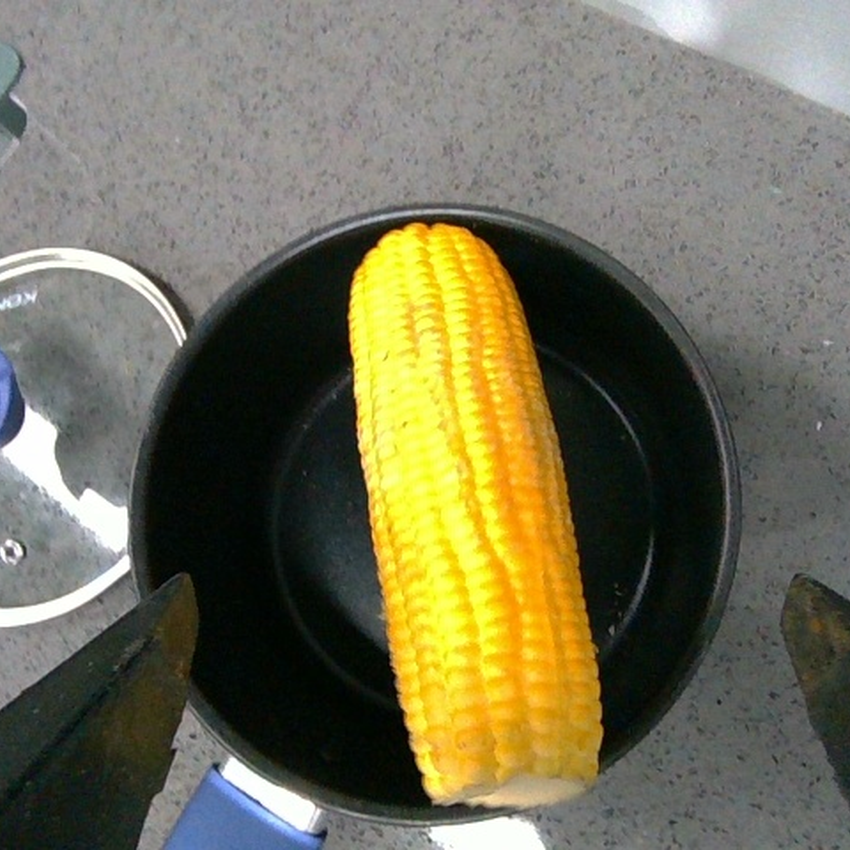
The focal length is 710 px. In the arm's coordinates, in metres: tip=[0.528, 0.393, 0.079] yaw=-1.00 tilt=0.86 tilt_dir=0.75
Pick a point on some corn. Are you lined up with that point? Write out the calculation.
Corn: at (493, 654)
Going straight down, the gripper lands at: (502, 614)
Gap right in the picture ≈ -0.003 m
Gap up in the picture ≈ -0.008 m
Picture right, in the arm's axes = (cos(yaw), sin(yaw)) = (cos(-1.00), sin(-1.00)) = (0.540, -0.841)
Picture up, in the arm's axes = (-sin(yaw), cos(yaw)) = (0.841, 0.540)
Move = gap right · picture right + gap up · picture up = -0.003 · (0.540, -0.841) + (-0.008) · (0.841, 0.540) = (-0.008, -0.002) m
New position = tip + move = (0.528, 0.393) + (-0.008, -0.002) = (0.520, 0.391) m
Distance to move = √((-0.008)² + (-0.002)²) = 0.008 m
Lined up (within 0.02 m)? 0.008 < 0.02, so yes
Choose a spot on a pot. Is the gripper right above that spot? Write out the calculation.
Pot: at (248, 491)
Going straight down, the gripper lands at: (502, 614)
Gap right in the picture ≈ -0.104 m
Gap up in the picture ≈ 0.051 m
Picture right, in the arm's axes = (cos(yaw), sin(yaw)) = (cos(-1.00), sin(-1.00)) = (0.540, -0.841)
Picture up, in the arm's axes = (-sin(yaw), cos(yaw)) = (0.841, 0.540)
Move = gap right · picture right + gap up · picture up = -0.104 · (0.540, -0.841) + 0.051 · (0.841, 0.540) = (-0.013, 0.115) m
New position = tip + move = (0.528, 0.393) + (-0.013, 0.115) = (0.515, 0.508) m
Distance to move = √((-0.013)² + 0.115²) = 0.116 m
Lined up (within 0.02 m)? 0.116 ≥ 0.02, so no
